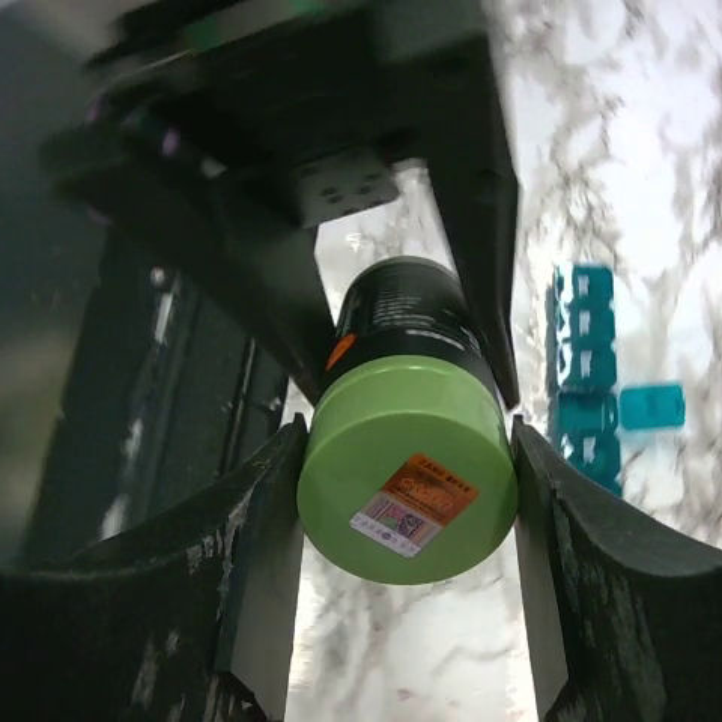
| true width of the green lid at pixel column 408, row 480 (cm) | 4.5 |
